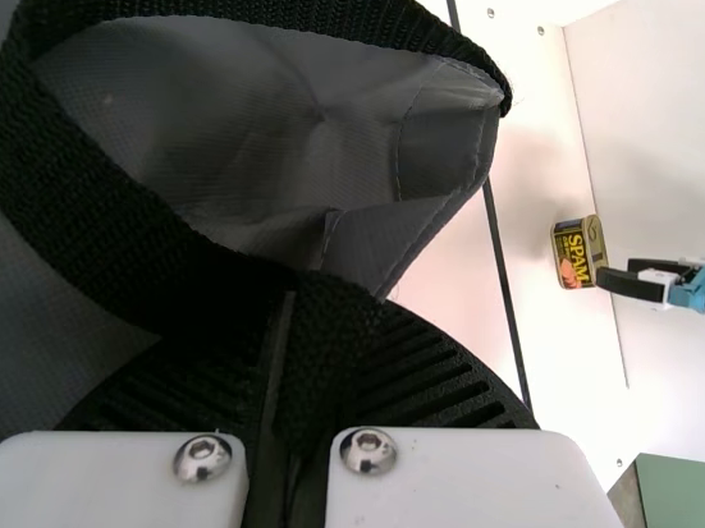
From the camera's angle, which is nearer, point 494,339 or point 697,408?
point 494,339

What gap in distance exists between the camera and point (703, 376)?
72.7 centimetres

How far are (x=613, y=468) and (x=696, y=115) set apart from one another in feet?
1.71

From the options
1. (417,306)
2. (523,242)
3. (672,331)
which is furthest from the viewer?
(672,331)

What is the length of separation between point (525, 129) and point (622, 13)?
265 millimetres

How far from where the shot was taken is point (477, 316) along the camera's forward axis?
0.55 meters

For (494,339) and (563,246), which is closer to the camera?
(494,339)

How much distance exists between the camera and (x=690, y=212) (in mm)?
707

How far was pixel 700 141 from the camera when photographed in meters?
0.69

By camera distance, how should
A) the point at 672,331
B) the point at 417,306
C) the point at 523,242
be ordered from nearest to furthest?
the point at 417,306 → the point at 523,242 → the point at 672,331

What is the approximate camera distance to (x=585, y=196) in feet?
2.53

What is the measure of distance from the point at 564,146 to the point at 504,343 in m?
0.34

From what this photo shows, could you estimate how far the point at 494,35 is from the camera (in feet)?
2.12

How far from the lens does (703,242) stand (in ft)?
2.29

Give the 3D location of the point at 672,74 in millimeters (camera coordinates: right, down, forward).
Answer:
(455, -269, 700)

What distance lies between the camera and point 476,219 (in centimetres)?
57.2

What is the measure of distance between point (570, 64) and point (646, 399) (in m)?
0.55

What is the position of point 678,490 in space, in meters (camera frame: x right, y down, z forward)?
(1.516, 1.051, 2.314)

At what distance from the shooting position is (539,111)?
0.70m

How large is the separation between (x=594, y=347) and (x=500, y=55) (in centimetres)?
43.7

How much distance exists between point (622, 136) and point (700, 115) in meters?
0.10

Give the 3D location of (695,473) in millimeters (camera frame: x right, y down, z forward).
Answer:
(1551, 948, 2252)
